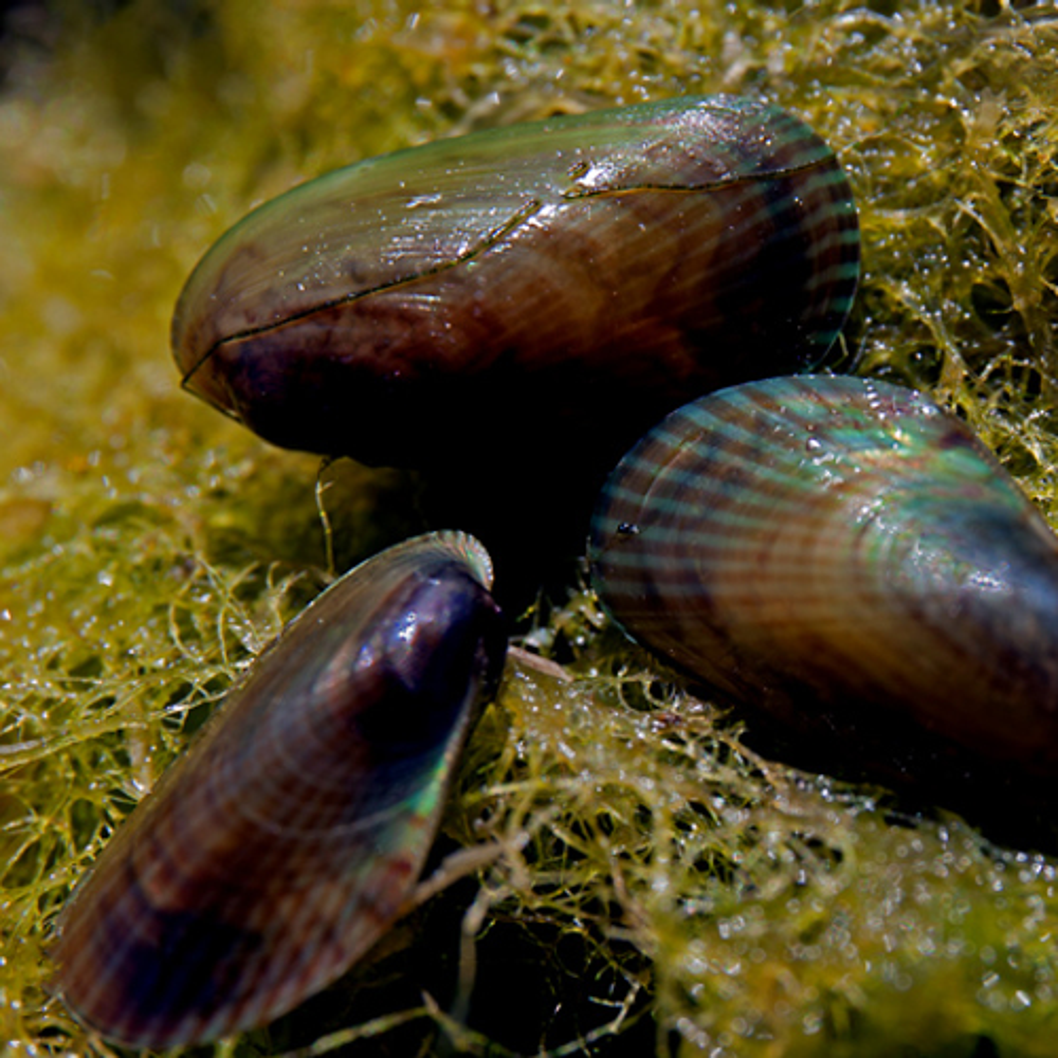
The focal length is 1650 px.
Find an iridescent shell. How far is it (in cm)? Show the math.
Pixel: (523, 286)
Edges: (174, 350), (853, 216)
Size in the image = √((853 − 174)² + (350 − 216)²) = 692 px
Physical size ≈ 2.7 cm
Distance from the camera = focal length × physical size / size in the image = 1650 × 2.7 / 692 = 6.4 cm
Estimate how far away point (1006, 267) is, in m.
0.068
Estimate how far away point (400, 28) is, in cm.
8.3
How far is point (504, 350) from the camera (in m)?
0.063
